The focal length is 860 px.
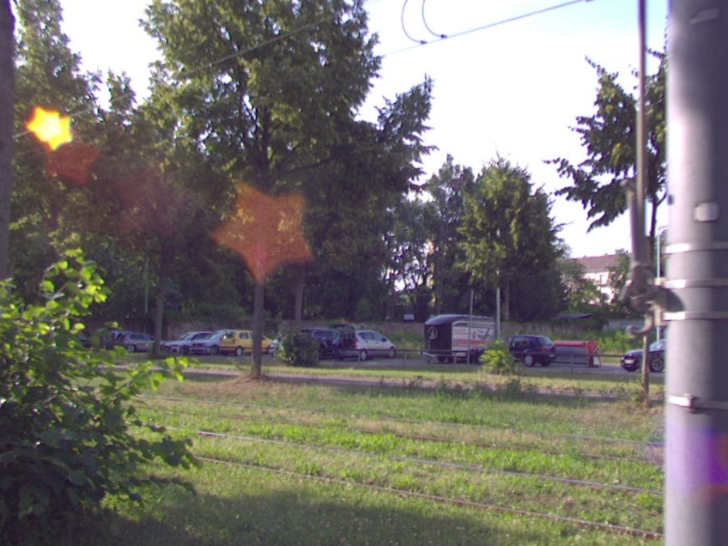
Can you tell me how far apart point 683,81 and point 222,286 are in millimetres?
78067

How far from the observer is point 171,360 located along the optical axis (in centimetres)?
601

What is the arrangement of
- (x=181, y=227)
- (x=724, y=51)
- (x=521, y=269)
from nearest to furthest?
1. (x=724, y=51)
2. (x=521, y=269)
3. (x=181, y=227)

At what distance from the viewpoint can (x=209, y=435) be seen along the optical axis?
38.5ft

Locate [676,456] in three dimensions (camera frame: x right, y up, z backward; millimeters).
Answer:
(3401, -1938, -9228)

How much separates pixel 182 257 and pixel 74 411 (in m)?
35.0

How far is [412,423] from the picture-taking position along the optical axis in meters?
13.1

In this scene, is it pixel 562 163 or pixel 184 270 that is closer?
pixel 562 163

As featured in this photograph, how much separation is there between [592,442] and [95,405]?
6.85m

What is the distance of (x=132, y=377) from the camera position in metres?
5.44

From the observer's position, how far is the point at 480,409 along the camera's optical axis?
14.5 metres

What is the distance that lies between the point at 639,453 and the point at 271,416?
21.8ft

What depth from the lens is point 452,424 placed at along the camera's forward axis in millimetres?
13051

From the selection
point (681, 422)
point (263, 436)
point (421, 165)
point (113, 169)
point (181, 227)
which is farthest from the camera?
point (181, 227)

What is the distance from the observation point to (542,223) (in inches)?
1073

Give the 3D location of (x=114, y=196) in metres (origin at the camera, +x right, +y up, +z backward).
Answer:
(-7.87, 2.34, -27.21)

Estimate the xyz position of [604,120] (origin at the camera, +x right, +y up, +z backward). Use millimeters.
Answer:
(3910, 2390, -14004)

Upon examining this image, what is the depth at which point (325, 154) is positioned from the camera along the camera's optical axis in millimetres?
21812

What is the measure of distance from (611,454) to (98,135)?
2169 centimetres

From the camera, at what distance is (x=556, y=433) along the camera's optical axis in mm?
11466

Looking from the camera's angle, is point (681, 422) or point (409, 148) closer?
point (681, 422)

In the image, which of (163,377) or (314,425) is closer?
(163,377)

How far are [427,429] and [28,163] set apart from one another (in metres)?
17.0
